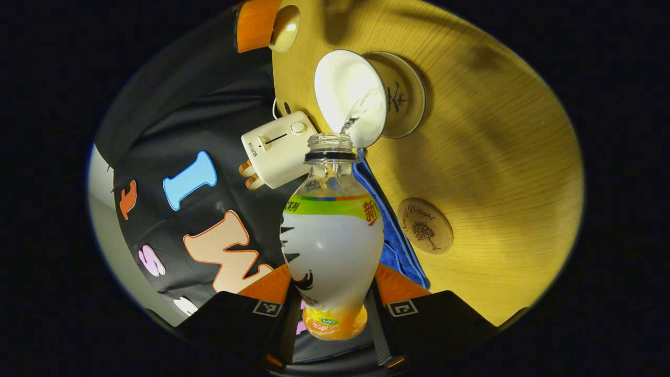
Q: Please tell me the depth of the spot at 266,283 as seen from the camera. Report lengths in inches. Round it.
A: 3
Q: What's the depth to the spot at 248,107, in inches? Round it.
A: 23
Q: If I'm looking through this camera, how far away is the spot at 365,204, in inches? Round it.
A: 3
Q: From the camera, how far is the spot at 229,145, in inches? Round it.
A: 22
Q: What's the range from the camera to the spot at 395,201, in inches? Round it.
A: 10
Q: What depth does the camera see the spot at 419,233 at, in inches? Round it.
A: 8
